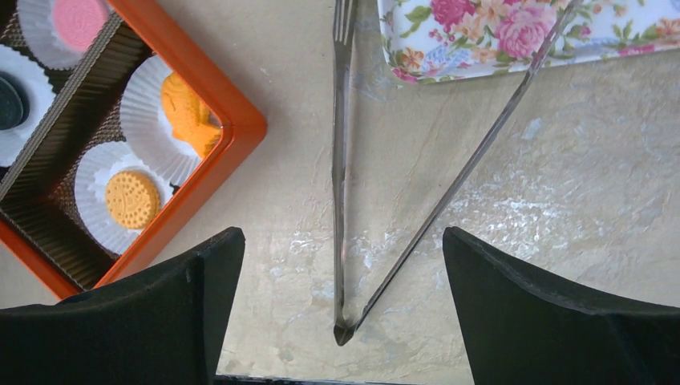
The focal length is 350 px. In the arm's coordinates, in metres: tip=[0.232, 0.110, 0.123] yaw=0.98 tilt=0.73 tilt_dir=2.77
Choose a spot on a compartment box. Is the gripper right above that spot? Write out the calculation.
Compartment box: pixel (236, 120)
Where the gripper would land: (374, 190)
Error right in the image ≈ -0.081 m
Error up in the image ≈ 0.051 m
Image right, in the arm's axes = (cos(yaw), sin(yaw)) = (cos(0.98), sin(0.98)) = (0.557, 0.830)
Image up, in the arm's axes = (-sin(yaw), cos(yaw)) = (-0.830, 0.557)
Move = error right × image right + error up × image up = -0.081 × (0.557, 0.830) + 0.051 × (-0.830, 0.557) = (-0.087, -0.039) m
New position = tip + move = (0.232, 0.110) + (-0.087, -0.039) = (0.145, 0.071) m
Length of the move = √((-0.087)² + (-0.039)²) = 0.095 m
Lined up (within 0.02 m)? 0.095 ≥ 0.02, so no
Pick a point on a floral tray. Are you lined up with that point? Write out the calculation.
Floral tray: pixel (482, 24)
Where the gripper would land: (374, 190)
Error right in the image ≈ 0.068 m
Error up in the image ≈ 0.110 m
Image right, in the arm's axes = (cos(yaw), sin(yaw)) = (cos(0.98), sin(0.98)) = (0.557, 0.830)
Image up, in the arm's axes = (-sin(yaw), cos(yaw)) = (-0.830, 0.557)
Move = error right × image right + error up × image up = 0.068 × (0.557, 0.830) + 0.110 × (-0.830, 0.557) = (-0.053, 0.118) m
New position = tip + move = (0.232, 0.110) + (-0.053, 0.118) = (0.179, 0.228) m
Length of the move = √((-0.053)² + 0.118²) = 0.129 m
Lined up (within 0.02 m)? 0.129 ≥ 0.02, so no
